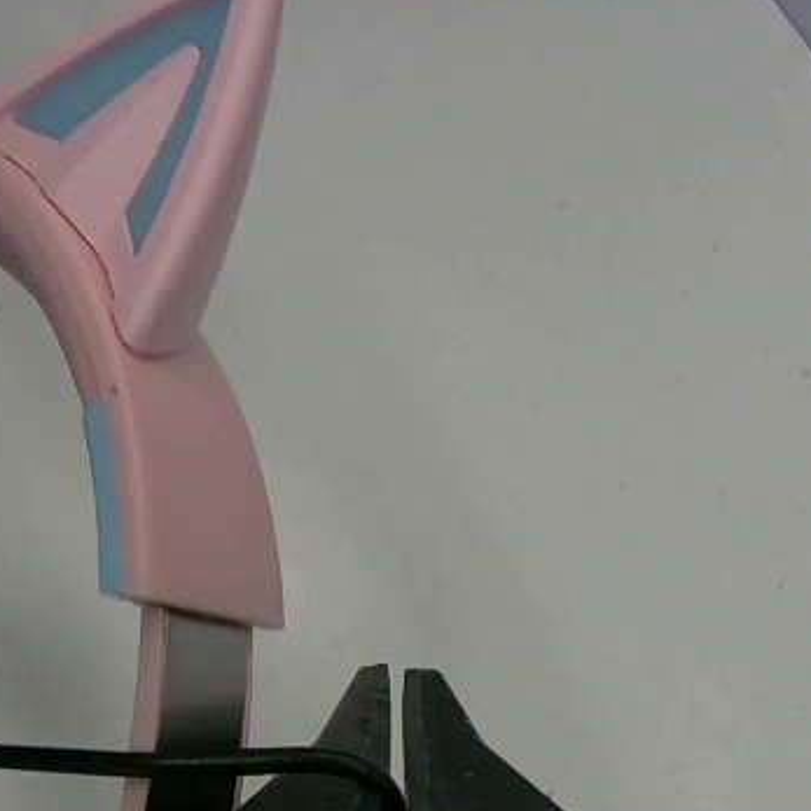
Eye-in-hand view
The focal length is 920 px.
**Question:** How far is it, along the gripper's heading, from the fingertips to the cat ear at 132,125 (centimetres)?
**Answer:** 3.5 cm ahead.

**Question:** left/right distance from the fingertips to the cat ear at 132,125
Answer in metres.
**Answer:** About 0.033 m left, I think.

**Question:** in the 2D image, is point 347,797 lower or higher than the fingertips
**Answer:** In the 2D image, point 347,797 appears lower than the fingertips.

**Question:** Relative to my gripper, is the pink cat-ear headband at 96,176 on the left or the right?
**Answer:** Should be left.

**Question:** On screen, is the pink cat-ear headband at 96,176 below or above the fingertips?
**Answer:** The pink cat-ear headband at 96,176 appears above the fingertips in the picture.

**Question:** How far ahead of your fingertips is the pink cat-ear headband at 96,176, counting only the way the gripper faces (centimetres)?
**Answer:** Estimated 3.1 cm.

